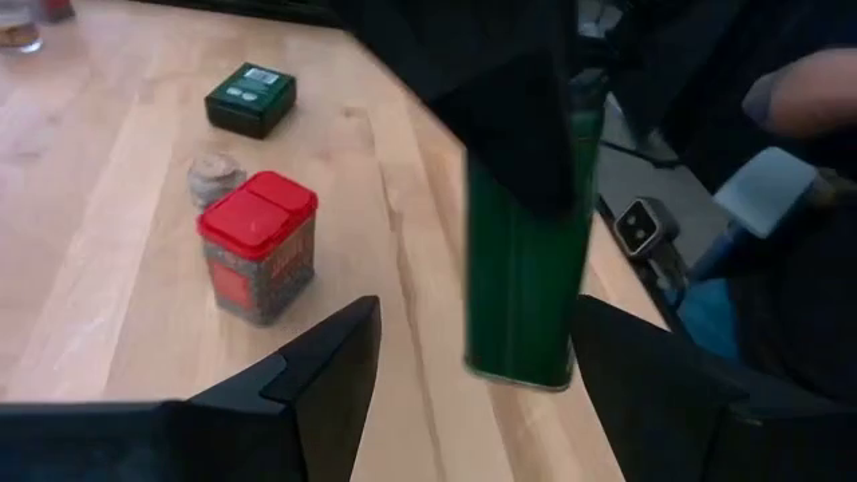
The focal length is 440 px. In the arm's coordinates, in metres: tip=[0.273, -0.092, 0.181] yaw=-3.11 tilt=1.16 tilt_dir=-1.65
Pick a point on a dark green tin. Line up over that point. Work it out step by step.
Dark green tin: at (526, 248)
Spot straight below the gripper: below the image
Offset right in the image ≈ 0.009 m
Offset up in the image ≈ 0.011 m
Image right, in the arm's axes = (cos(yaw), sin(yaw)) = (cos(-3.11), sin(-3.11)) = (-1.000, -0.032)
Image up, in the arm's axes = (-sin(yaw), cos(yaw)) = (0.032, -1.000)
Move = offset right * image right + offset up * image up = 0.009 * (-1.000, -0.032) + 0.011 * (0.032, -1.000) = (-0.009, -0.011) m
New position = tip + move = (0.273, -0.092) + (-0.009, -0.011) = (0.264, -0.103) m
Distance to move = sqrt((-0.009)^2 + (-0.011)^2) = 0.014 m
Already lined up (within 0.02 m)? 0.014 < 0.02, so yes
